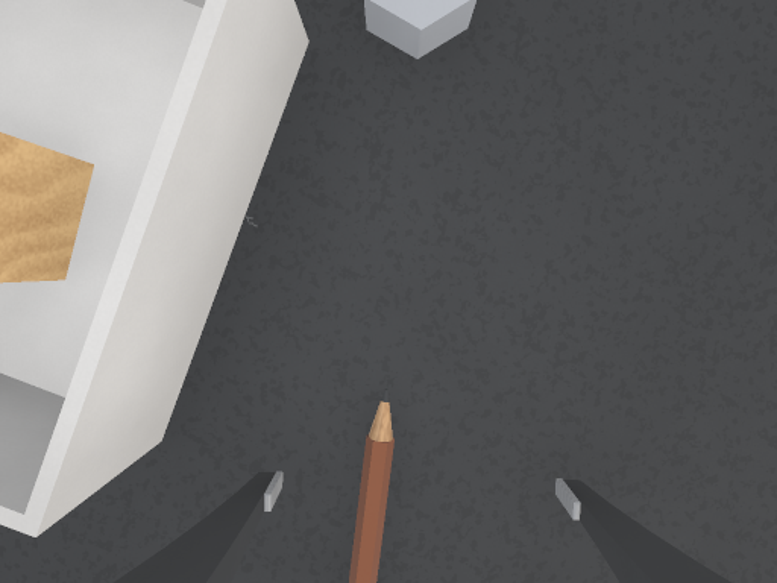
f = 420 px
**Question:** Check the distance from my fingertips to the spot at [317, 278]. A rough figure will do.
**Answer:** 7 centimeters

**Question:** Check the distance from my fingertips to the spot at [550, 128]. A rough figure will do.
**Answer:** 12 centimeters

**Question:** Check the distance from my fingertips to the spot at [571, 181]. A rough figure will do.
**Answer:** 11 centimeters

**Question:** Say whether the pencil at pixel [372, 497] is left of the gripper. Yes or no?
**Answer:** yes

